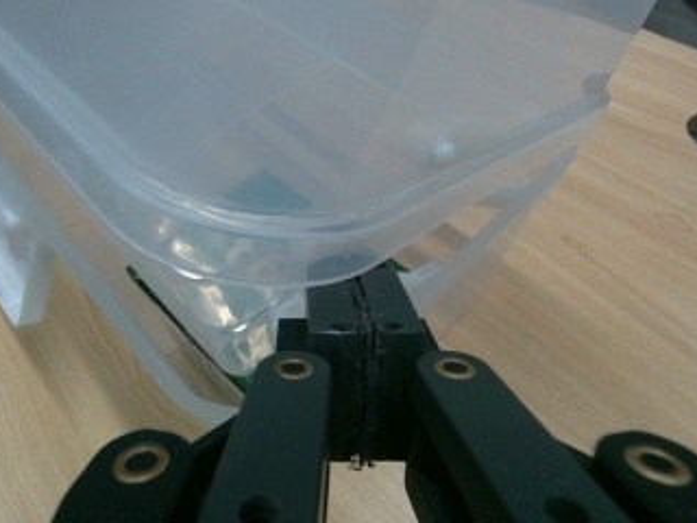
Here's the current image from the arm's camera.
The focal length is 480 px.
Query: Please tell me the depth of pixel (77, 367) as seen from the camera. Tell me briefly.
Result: Looking through the camera, pixel (77, 367) is about 236 millimeters away.
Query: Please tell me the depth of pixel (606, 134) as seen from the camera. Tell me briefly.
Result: Looking through the camera, pixel (606, 134) is about 347 millimeters away.
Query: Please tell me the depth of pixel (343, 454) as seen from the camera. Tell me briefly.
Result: Looking through the camera, pixel (343, 454) is about 85 millimeters away.
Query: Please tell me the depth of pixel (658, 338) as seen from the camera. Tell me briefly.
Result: Looking through the camera, pixel (658, 338) is about 257 millimeters away.
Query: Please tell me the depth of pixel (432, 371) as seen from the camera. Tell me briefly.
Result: Looking through the camera, pixel (432, 371) is about 75 millimeters away.
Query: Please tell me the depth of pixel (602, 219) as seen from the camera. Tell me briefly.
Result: Looking through the camera, pixel (602, 219) is about 302 millimeters away.
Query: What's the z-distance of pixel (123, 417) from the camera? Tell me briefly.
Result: Pixel (123, 417) has a depth from the camera of 223 millimeters.
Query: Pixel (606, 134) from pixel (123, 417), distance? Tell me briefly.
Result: A string stretched from pixel (606, 134) to pixel (123, 417) would measure 356 millimeters.
